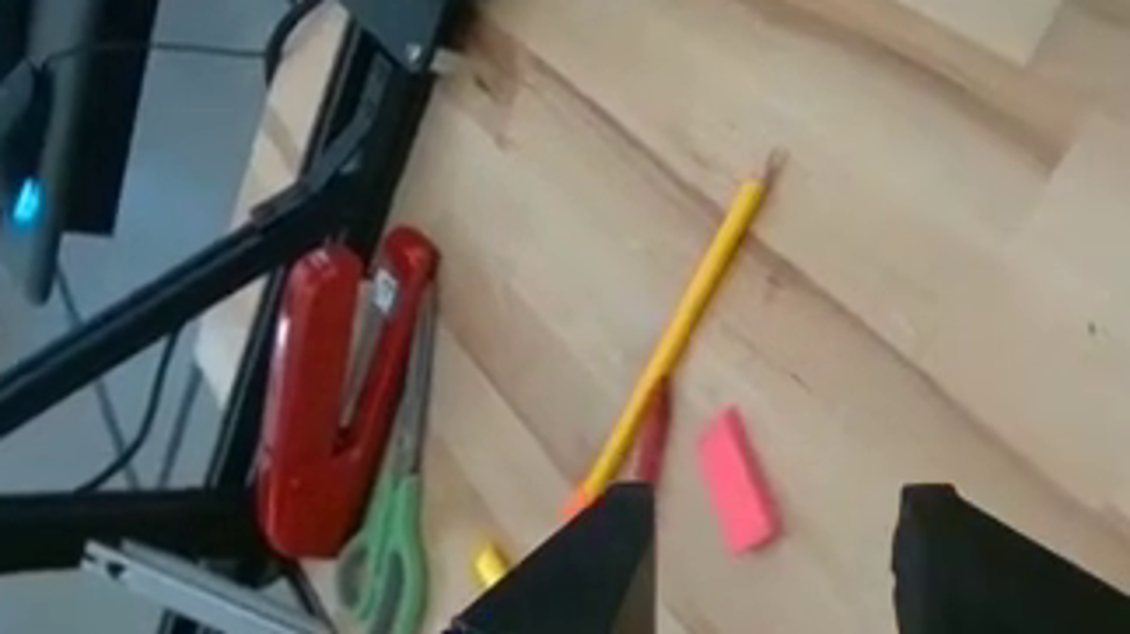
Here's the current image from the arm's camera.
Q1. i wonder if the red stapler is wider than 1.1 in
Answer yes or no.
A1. Yes.

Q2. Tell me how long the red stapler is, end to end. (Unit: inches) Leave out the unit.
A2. 6.0

